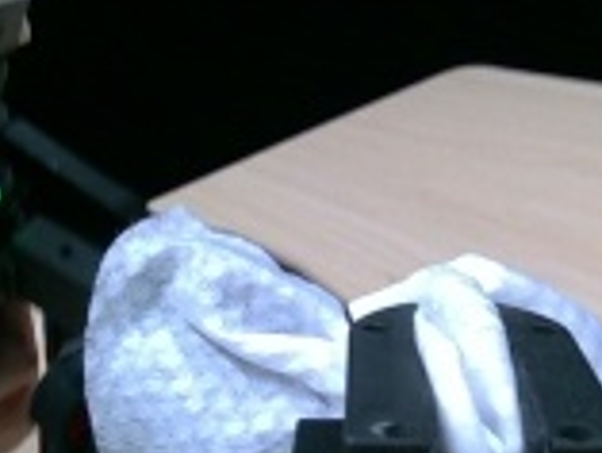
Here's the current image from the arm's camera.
> Check whether the distance from the camera to pixel (x=596, y=174) is below 300mm. Return a boolean.
False
> What's the depth to the bunched white wipe near (x=216, y=370) in millimeters?
106
> More than 50mm between the camera and pixel (x=270, y=362)? Return a boolean.
True
> Along the viewing direction, how far away is pixel (x=59, y=170) in millimeters?
190
> nearer the camera? pixel (x=477, y=151) or pixel (x=216, y=305)
pixel (x=216, y=305)
> How far away does pixel (x=162, y=362) sit from the point where this was shot in millimeters?
107
